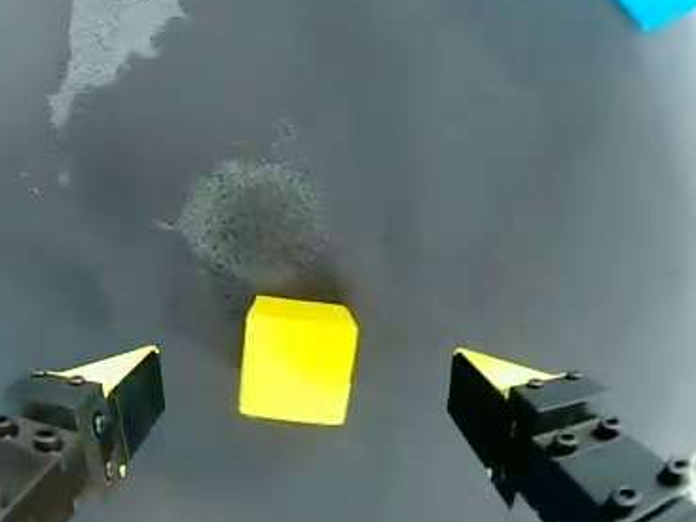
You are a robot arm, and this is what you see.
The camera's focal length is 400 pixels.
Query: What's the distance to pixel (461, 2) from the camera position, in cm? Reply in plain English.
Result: Somewhere near 13.2 cm.
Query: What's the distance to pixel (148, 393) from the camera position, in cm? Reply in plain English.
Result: Somewhere near 9.7 cm.
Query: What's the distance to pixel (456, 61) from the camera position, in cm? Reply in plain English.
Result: Somewhere near 13.3 cm.
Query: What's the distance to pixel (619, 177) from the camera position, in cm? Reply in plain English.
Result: Somewhere near 14.9 cm.
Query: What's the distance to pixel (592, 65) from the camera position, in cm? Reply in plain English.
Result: Somewhere near 14.3 cm.
